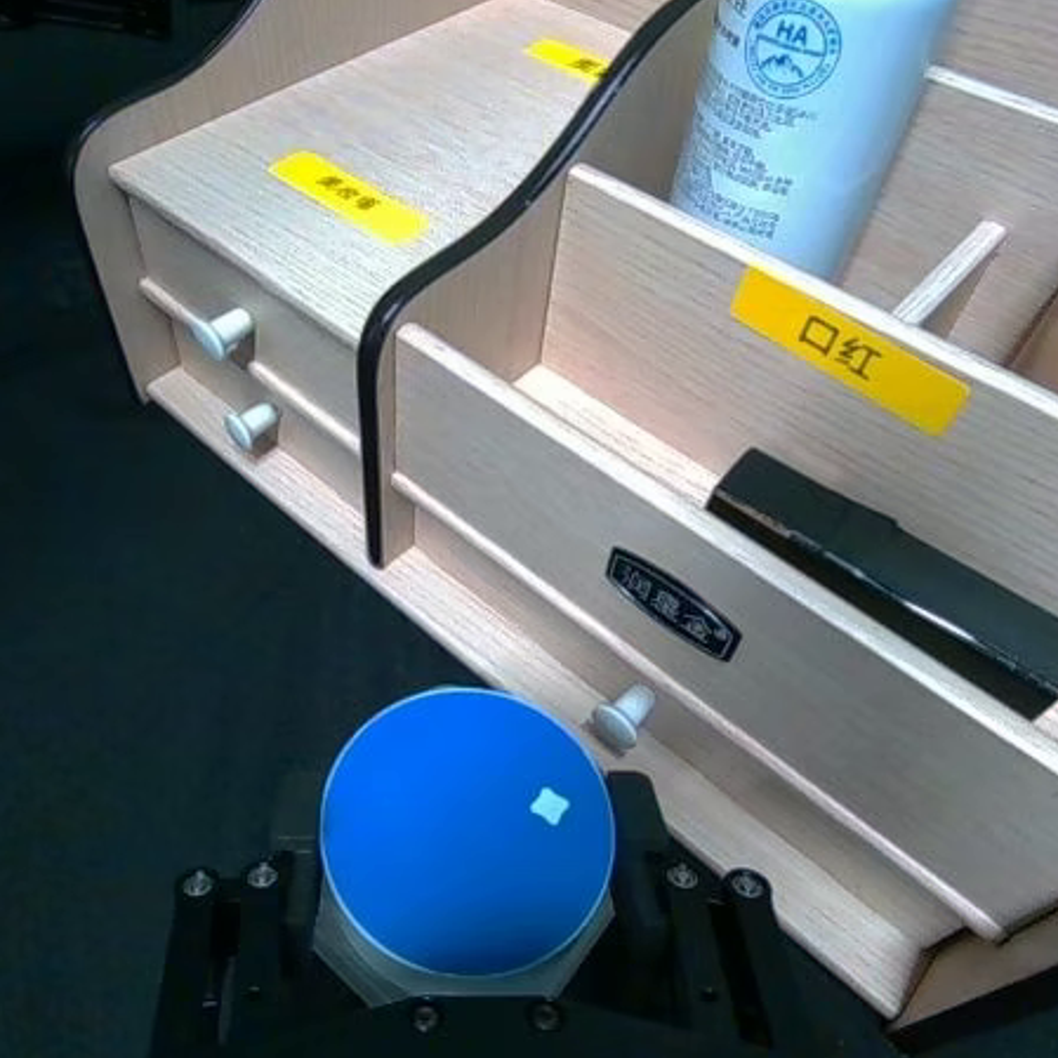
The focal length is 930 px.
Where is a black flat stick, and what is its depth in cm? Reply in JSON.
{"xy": [901, 585], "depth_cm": 18.9}
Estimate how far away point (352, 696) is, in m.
0.242
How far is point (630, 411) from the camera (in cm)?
24.2
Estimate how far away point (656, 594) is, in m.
0.183
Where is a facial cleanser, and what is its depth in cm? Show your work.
Pixel: (818, 88)
Opposite edges: (712, 35), (908, 117)
Size in pixels = √((908 - 712)² + (117 - 35)²) = 212 px
Physical size ≈ 4.3 cm
Distance = focal length × physical size / size in pixels = 930 × 4.3 / 212 = 18.9 cm
